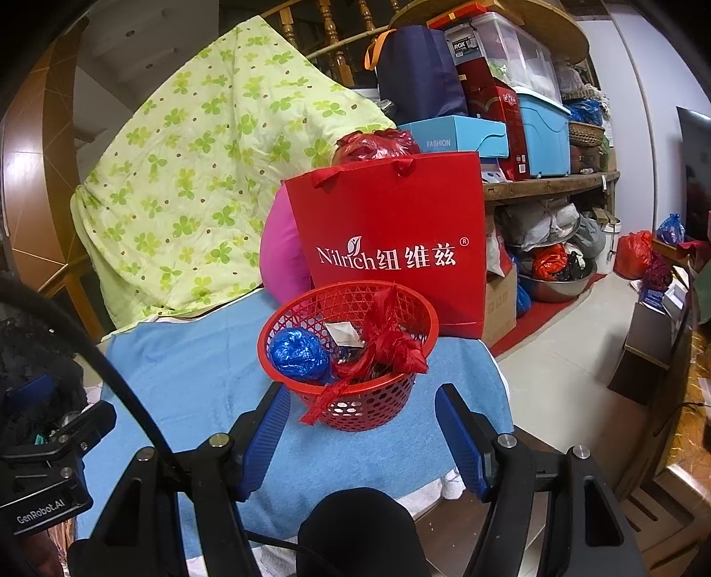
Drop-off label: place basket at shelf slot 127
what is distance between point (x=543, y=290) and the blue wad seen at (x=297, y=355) approximately 1.205 meters
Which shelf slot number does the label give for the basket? The label gives shelf slot 127.
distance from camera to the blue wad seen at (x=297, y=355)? approximately 0.293 meters
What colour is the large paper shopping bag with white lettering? The shopping bag is red.
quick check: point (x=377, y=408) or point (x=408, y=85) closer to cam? point (x=377, y=408)
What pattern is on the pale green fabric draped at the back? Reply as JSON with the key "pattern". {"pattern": "green clover-like leaves"}
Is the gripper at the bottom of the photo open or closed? It is open.
